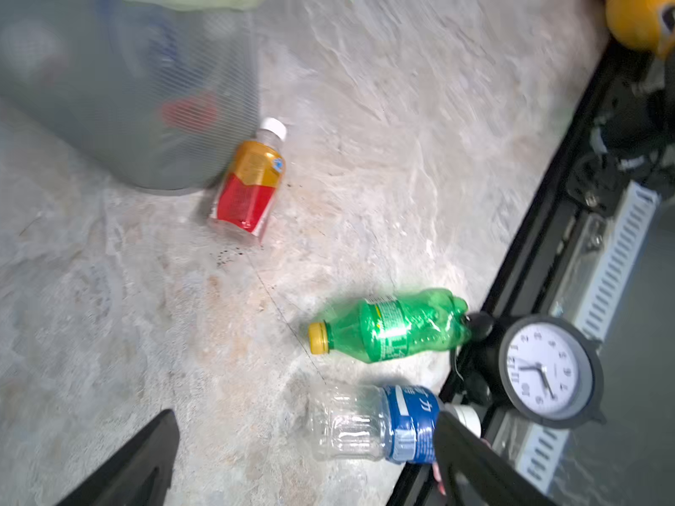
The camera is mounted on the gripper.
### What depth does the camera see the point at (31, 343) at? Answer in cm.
approx. 26.3 cm

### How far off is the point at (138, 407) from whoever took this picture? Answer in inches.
approx. 10.7 in

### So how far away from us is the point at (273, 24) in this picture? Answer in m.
approx. 0.391 m

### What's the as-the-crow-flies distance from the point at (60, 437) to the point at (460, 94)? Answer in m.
approx. 0.606 m

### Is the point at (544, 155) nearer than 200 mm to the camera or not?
nope

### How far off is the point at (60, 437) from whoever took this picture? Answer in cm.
approx. 25.3 cm

